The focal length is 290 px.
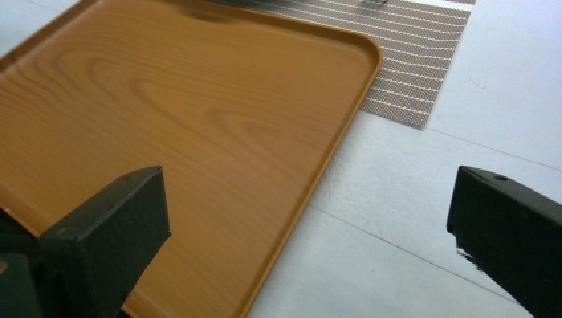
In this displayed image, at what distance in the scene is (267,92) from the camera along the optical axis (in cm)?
24.6

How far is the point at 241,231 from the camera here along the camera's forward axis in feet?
0.609

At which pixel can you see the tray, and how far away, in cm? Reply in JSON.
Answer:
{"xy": [165, 113], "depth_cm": 25.0}

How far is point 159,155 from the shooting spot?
0.227 metres

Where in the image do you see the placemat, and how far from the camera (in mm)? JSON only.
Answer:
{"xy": [410, 53], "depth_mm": 252}

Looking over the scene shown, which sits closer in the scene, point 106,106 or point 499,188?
point 499,188

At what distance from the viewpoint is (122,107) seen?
262mm

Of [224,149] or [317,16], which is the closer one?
[224,149]

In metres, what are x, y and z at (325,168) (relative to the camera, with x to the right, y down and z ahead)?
(0.030, 0.007, 0.195)

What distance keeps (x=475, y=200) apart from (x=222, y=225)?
14.6 cm

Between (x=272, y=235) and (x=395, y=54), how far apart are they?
19.1 cm

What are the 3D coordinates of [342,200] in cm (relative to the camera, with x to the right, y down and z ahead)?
(4.1, 2.8, 19.2)

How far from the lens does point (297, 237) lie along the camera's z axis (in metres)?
0.183

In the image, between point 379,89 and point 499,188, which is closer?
point 499,188

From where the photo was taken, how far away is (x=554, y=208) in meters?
0.067

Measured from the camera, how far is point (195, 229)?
191 millimetres

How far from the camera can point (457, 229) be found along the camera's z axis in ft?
0.296

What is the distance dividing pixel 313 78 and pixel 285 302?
0.174 metres

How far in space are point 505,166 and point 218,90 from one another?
22.5 cm
